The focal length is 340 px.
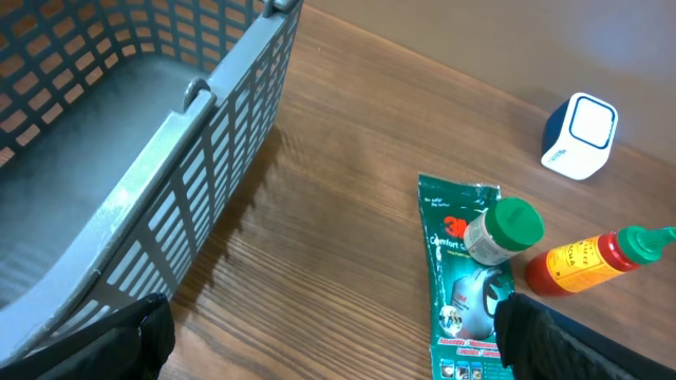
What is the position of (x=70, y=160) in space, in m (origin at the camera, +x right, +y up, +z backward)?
(-0.331, 0.037, -0.416)

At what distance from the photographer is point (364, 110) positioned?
1.916ft

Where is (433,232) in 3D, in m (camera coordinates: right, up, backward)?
(0.130, -0.058, -0.477)

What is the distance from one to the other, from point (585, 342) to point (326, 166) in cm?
45.4

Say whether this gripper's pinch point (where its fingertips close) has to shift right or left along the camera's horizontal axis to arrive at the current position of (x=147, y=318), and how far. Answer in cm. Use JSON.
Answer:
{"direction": "left", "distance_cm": 4.7}

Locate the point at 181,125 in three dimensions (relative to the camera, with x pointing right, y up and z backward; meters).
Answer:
(-0.090, 0.037, -0.193)

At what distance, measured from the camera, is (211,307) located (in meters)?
0.385

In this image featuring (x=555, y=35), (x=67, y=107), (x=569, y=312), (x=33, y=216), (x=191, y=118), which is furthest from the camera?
(x=555, y=35)

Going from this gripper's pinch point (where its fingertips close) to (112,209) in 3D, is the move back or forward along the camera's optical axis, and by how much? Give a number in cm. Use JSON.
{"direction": "forward", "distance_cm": 7.2}

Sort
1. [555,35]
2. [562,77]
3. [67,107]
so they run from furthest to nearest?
[562,77] > [555,35] > [67,107]

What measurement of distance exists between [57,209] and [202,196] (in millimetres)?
227

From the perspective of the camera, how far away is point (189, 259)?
0.354m

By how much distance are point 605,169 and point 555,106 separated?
0.154m

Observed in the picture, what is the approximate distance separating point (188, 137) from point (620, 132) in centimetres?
81.0

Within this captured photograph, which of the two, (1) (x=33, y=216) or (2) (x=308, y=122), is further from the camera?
(2) (x=308, y=122)

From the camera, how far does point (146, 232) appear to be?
8.17 inches

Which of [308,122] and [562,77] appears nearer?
[308,122]

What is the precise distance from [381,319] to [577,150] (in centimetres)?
43.7

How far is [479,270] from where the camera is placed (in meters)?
0.464

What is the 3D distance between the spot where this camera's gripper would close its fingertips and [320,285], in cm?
33.9

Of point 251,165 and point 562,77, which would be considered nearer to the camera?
point 251,165

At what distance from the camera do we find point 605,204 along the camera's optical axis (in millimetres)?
598

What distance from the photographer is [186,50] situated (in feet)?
1.603

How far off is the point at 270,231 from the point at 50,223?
0.801 feet

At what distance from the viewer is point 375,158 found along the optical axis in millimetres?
537

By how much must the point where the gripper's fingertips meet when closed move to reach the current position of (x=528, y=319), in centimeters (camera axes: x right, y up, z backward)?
(4.8, 0.1, 1.0)

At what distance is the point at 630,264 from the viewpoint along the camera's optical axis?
0.368m
